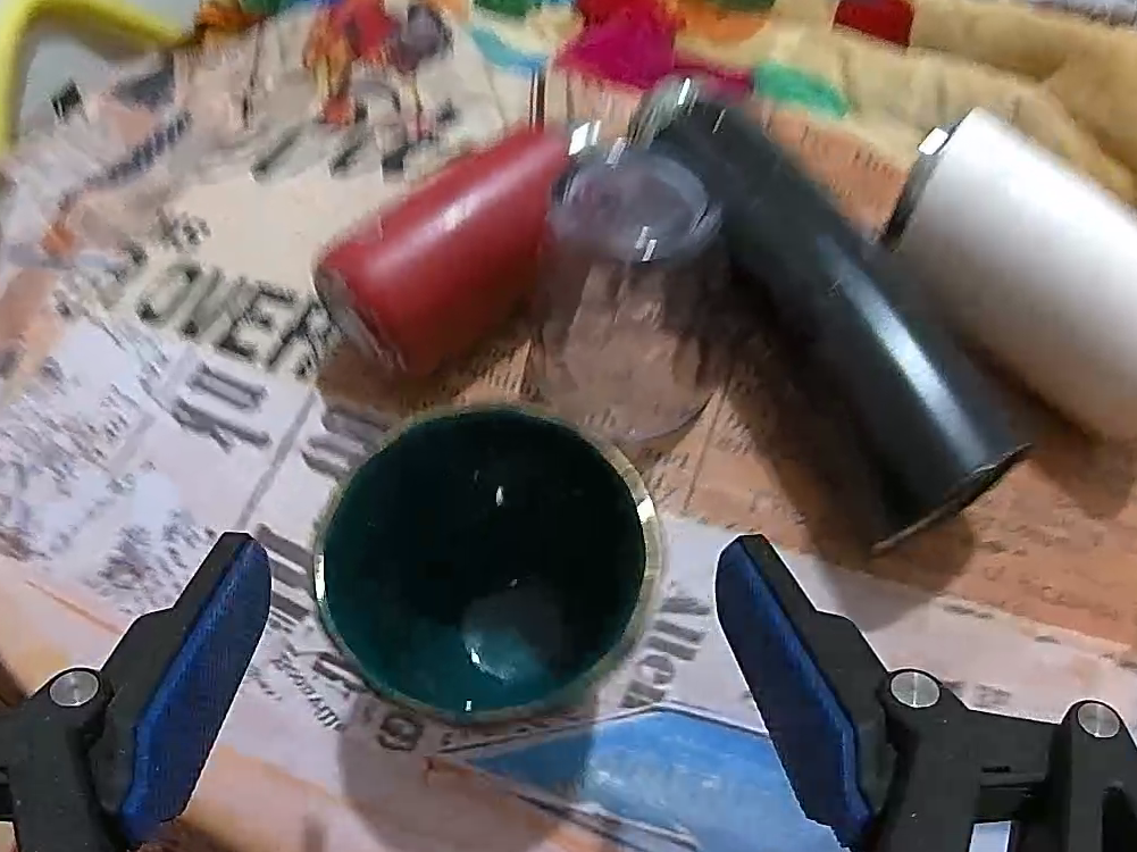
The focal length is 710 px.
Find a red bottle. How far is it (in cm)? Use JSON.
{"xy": [435, 275], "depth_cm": 24.4}
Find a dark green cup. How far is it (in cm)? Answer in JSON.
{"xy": [466, 500], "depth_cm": 18.1}
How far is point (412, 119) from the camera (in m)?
0.48
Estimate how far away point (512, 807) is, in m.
0.18
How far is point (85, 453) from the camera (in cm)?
28.3
